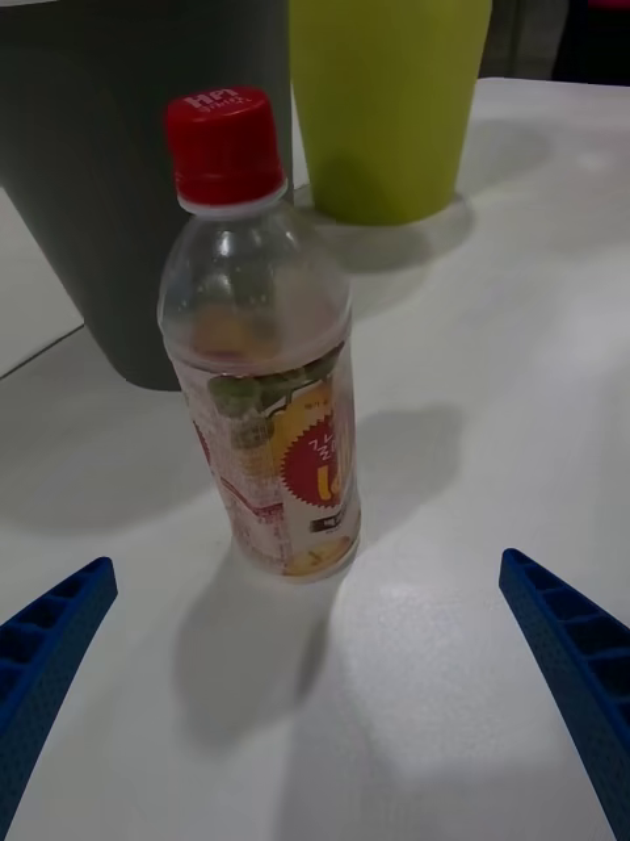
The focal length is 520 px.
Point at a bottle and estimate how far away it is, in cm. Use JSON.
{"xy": [256, 329], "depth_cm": 15.6}
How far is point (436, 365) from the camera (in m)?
0.371
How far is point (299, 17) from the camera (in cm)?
41.8
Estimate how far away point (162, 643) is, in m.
0.251
